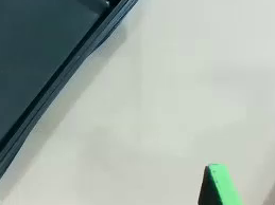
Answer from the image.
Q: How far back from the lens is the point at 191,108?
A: That's 28.4 centimeters.
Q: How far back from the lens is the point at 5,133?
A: That's 24.5 centimeters.
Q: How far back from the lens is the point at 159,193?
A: That's 27.4 centimeters.
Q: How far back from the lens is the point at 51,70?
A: That's 25.6 centimeters.
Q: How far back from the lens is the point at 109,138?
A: That's 26.7 centimeters.
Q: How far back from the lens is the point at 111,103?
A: That's 26.8 centimeters.
